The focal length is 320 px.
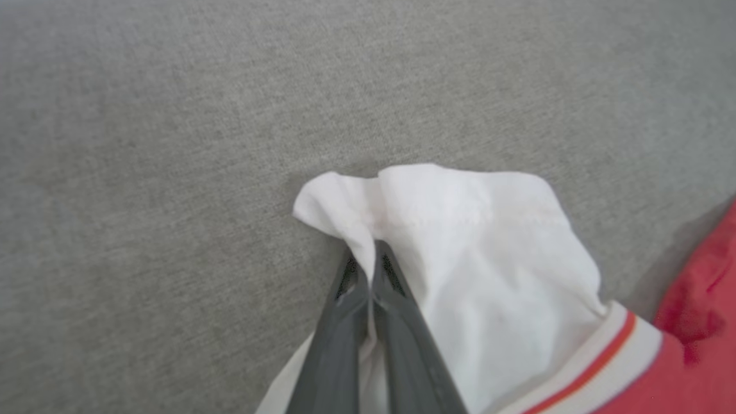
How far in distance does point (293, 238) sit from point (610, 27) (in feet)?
0.767

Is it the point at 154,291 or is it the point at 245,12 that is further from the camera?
the point at 245,12

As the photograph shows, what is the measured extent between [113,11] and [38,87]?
42mm

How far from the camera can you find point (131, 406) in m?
0.091

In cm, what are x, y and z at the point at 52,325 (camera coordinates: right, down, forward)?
(-9.5, 3.6, 9.2)

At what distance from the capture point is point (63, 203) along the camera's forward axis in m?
0.101

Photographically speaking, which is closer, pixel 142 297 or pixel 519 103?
pixel 142 297

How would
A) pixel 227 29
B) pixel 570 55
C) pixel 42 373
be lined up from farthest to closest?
pixel 570 55
pixel 227 29
pixel 42 373

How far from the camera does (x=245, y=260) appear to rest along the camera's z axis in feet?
0.353

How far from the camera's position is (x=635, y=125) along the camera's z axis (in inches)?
6.63

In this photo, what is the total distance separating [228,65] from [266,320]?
0.329ft

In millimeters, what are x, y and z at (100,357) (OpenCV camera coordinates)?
(-80, 45, 92)

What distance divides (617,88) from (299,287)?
20.3 centimetres

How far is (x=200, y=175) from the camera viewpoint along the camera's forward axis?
0.112 metres

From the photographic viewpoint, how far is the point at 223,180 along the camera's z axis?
0.113 m

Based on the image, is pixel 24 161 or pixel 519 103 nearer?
pixel 24 161

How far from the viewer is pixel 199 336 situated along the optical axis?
9.9 cm

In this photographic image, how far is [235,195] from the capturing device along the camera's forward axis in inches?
4.44

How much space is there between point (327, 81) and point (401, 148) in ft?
0.139

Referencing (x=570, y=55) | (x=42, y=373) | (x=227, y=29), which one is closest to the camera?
(x=42, y=373)

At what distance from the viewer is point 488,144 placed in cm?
14.2

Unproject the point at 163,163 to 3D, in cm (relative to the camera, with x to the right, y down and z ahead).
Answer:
(-7.3, -1.5, 11.1)

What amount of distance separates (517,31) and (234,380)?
20.6cm
